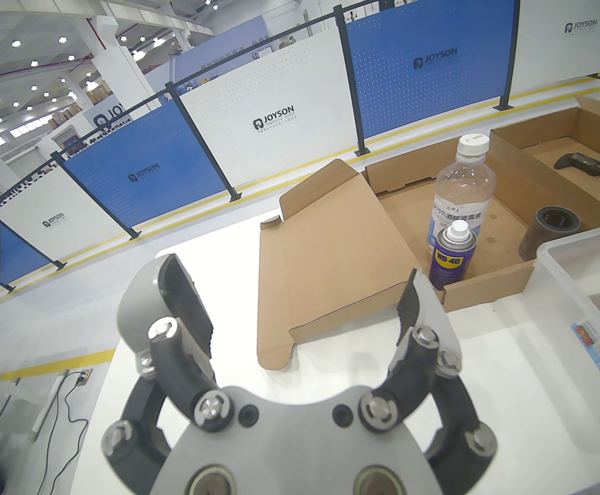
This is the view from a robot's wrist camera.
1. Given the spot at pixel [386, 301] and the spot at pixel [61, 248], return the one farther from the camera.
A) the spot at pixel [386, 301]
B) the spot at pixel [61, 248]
B) the spot at pixel [61, 248]
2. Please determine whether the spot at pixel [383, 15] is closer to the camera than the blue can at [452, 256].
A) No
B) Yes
A) No
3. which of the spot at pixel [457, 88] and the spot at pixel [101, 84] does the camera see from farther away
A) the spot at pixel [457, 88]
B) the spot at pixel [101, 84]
B) the spot at pixel [101, 84]
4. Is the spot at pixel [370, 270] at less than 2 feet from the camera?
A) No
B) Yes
B) Yes
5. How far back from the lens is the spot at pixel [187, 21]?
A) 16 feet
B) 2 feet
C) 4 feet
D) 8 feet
D) 8 feet
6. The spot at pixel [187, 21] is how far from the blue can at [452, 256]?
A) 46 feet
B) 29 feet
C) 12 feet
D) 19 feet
C) 12 feet
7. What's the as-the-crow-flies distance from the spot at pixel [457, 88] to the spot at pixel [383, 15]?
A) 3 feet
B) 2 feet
A) 3 feet
